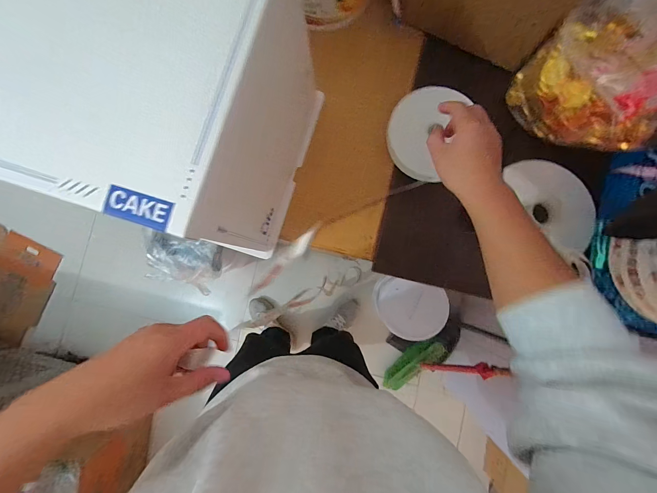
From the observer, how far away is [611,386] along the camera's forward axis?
0.199 metres

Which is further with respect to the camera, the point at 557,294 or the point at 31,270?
the point at 31,270

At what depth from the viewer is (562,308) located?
24.3 cm

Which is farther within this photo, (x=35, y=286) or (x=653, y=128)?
(x=35, y=286)

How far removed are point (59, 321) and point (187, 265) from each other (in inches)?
39.22

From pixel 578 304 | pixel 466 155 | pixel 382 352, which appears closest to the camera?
pixel 578 304

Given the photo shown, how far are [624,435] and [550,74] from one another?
40.2cm

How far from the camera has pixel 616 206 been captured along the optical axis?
1.342ft

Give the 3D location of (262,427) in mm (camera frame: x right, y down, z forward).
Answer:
(-59, 162, 258)

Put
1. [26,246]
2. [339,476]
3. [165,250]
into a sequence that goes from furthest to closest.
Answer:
[26,246]
[165,250]
[339,476]

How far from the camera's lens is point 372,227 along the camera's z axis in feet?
1.510

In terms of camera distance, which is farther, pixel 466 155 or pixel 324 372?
pixel 324 372

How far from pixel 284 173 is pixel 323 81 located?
0.197 metres

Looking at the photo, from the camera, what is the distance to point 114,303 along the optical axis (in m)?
1.401

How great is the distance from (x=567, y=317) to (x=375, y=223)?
0.270 meters

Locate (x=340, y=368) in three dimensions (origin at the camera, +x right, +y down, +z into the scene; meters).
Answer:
(0.019, 0.186, 0.439)

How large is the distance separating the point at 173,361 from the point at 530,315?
1.059 ft

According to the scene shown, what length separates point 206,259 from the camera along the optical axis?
854 mm

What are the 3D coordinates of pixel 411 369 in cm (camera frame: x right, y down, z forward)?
(34.0, 50.8, 118.6)

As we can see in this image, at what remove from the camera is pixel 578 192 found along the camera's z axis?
0.446 m

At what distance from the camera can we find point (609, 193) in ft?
1.378

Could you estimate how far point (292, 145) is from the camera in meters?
0.438

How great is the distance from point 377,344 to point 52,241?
222.0cm
